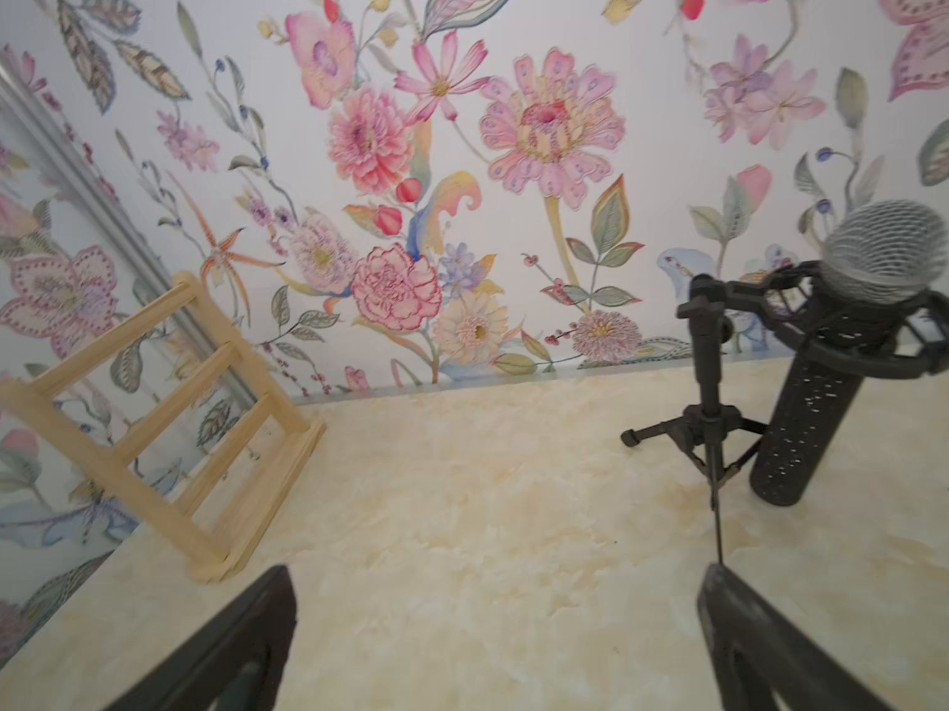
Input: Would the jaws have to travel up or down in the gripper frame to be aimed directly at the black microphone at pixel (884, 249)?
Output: up
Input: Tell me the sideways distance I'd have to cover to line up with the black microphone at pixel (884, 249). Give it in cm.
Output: right 20.2
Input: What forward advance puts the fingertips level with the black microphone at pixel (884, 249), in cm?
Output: 15.7
